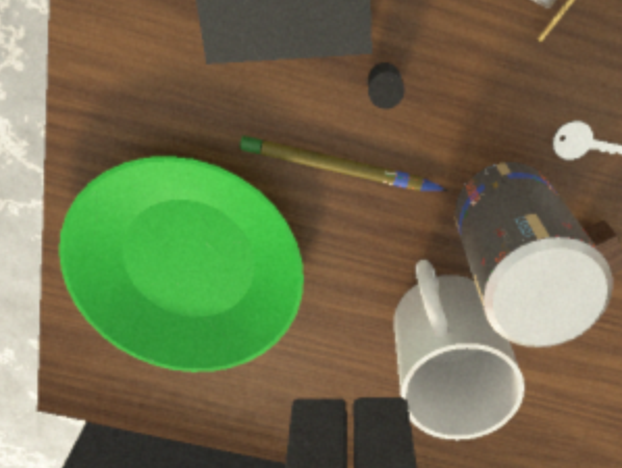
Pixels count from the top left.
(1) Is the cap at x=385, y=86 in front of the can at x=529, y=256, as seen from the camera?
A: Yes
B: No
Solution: B: No
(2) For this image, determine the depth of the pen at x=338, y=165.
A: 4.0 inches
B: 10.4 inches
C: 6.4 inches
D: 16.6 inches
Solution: D: 16.6 inches
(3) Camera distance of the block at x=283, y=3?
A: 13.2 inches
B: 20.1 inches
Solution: A: 13.2 inches
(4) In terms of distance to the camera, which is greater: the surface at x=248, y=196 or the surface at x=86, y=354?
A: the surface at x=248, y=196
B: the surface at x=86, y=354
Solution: B: the surface at x=86, y=354
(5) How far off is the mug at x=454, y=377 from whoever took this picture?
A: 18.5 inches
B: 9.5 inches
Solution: A: 18.5 inches
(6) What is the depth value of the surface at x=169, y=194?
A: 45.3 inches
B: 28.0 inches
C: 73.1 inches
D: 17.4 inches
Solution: D: 17.4 inches
